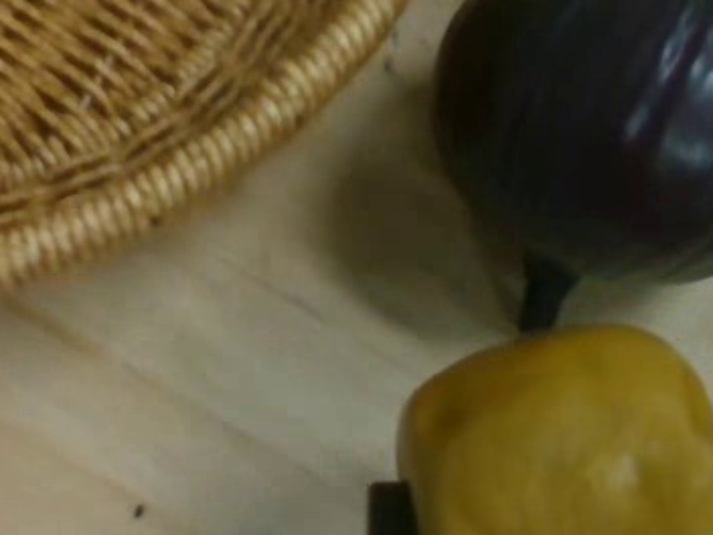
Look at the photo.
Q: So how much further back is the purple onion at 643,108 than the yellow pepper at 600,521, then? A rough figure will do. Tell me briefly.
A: About 7 cm further away.
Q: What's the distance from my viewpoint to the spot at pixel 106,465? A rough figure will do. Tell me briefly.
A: Around 28 cm.
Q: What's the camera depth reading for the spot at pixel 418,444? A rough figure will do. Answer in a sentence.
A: That's 17 cm.
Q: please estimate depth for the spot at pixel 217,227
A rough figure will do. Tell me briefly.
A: Around 29 cm.
